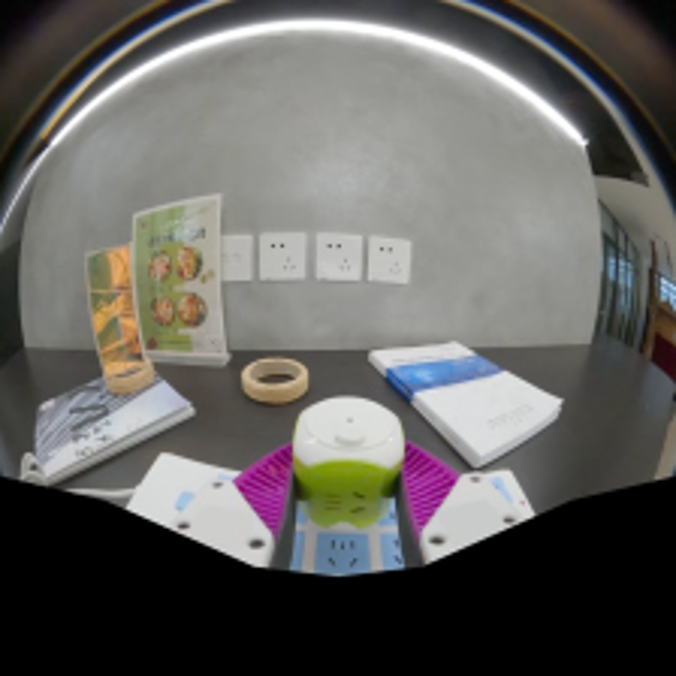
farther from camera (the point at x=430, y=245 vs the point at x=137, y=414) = The point at x=430, y=245
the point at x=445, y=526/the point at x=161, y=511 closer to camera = The point at x=445, y=526
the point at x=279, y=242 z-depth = 46.5 centimeters
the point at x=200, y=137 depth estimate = 36.5 centimeters
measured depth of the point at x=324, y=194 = 44.9 centimeters
